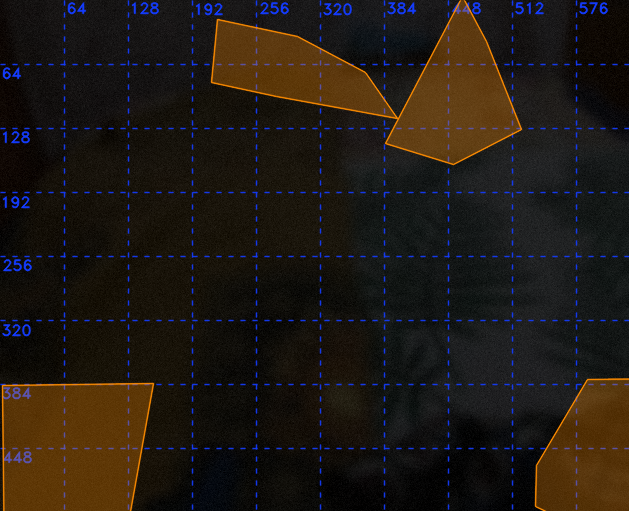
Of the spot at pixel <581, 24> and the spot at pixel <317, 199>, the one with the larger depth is the spot at pixel <581, 24>.
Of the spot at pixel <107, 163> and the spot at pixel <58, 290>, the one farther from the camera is the spot at pixel <107, 163>.
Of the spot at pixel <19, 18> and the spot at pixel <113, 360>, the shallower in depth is the spot at pixel <113, 360>.
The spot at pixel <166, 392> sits 13.8 cm from the camera.
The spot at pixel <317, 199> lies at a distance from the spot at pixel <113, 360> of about 10.2 cm.
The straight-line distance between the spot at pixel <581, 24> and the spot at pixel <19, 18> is 245.0 cm.
